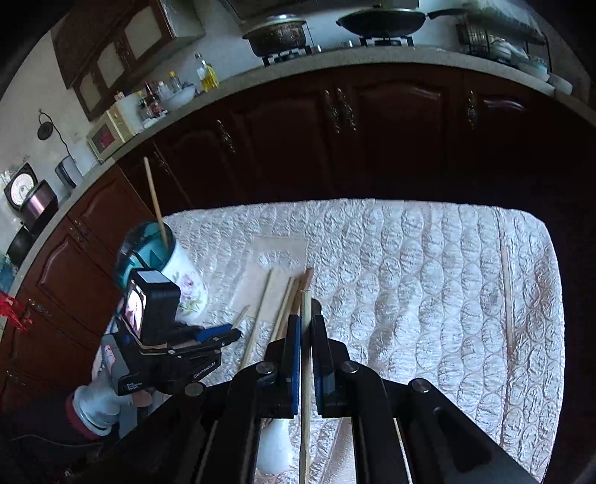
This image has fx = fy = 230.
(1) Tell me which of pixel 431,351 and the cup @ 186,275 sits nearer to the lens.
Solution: Pixel 431,351.
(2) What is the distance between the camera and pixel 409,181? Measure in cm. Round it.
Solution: Approx. 72 cm.
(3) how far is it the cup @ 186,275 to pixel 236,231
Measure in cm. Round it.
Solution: Approx. 13 cm.
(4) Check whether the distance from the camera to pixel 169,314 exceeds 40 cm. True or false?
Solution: False.
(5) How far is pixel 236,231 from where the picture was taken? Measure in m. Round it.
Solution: Approx. 0.39 m.
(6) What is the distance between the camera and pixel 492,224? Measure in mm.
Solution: Approx. 233 mm.
